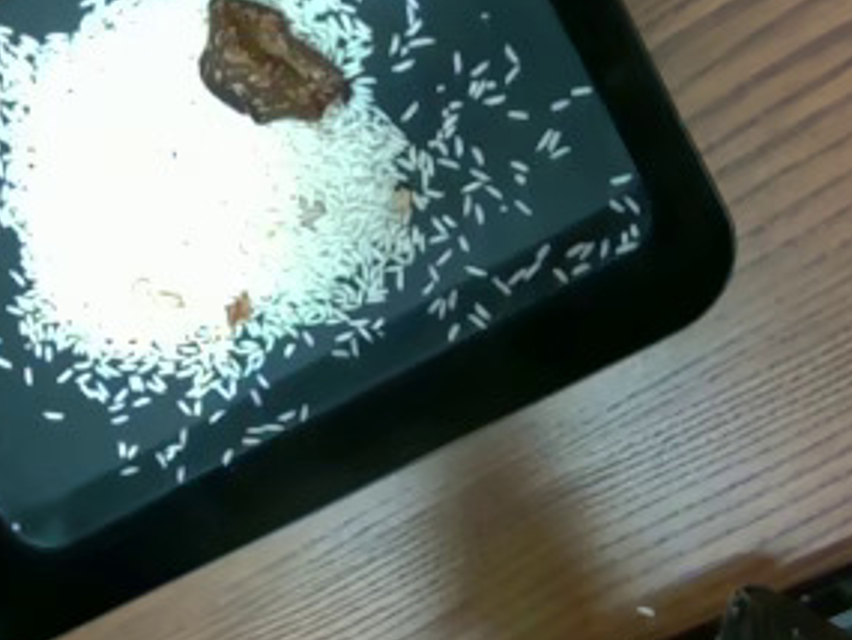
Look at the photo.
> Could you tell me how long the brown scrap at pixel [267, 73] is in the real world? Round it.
approx. 4 cm
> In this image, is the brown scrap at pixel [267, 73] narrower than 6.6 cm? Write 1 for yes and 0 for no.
1
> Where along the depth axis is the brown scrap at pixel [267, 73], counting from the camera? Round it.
approx. 28 cm
